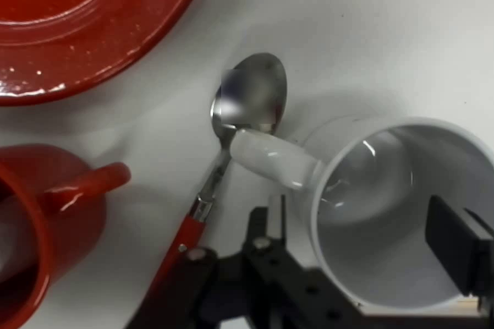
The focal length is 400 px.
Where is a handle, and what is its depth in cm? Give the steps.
Position in the image: (270, 156)
Endpoints: (267, 178), (284, 140)
Span in the image = sqrt((284 - 267)**2 + (178 - 140)**2) = 42 px
Physical span ~ 1.8 cm
Distance = focal length * physical span / span in the image = 400 * 1.8 / 42 = 17.1 cm
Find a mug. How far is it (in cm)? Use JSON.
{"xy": [38, 173], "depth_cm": 19.2}
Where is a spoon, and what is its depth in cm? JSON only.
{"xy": [251, 94], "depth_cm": 22.6}
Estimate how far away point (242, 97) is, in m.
0.228
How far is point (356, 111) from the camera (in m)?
0.252
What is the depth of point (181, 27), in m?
0.238
